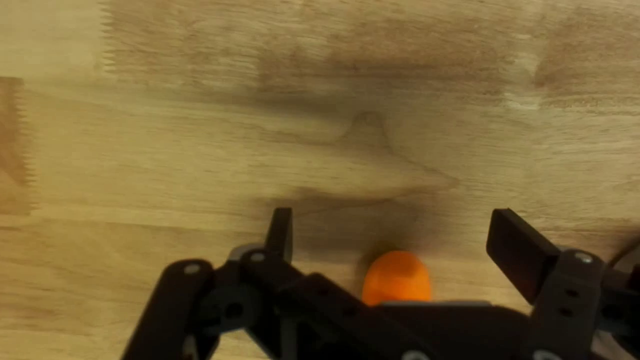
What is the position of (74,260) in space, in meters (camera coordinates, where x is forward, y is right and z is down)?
(0.226, -0.152, 0.049)

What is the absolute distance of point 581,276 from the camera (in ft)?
0.337

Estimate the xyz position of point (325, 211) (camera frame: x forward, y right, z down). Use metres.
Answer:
(0.210, 0.003, 0.017)

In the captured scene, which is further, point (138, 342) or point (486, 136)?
point (486, 136)

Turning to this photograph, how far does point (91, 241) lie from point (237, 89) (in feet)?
0.427

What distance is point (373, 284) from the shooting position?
188mm

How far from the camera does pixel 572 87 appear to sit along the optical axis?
7.41 inches

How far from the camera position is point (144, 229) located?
218mm

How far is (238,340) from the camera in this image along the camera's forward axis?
0.231 metres

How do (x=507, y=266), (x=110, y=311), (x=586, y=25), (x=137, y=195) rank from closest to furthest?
1. (x=507, y=266)
2. (x=586, y=25)
3. (x=137, y=195)
4. (x=110, y=311)

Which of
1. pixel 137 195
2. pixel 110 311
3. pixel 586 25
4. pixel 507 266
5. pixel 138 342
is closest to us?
pixel 138 342

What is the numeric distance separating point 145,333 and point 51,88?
18.0 cm

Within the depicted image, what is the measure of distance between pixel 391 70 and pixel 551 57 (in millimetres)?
80

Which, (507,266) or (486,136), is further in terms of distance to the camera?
(486,136)

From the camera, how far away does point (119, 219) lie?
0.714ft

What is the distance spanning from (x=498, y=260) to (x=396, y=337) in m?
0.097

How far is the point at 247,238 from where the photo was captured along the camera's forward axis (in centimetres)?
21.7

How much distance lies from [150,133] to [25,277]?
12.9 centimetres

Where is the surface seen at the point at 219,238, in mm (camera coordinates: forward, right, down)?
(218, -61, 34)

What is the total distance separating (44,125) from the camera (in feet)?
0.673

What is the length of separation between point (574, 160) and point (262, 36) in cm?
17.8

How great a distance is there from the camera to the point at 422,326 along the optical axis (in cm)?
8.8

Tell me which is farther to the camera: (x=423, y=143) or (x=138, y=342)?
(x=423, y=143)
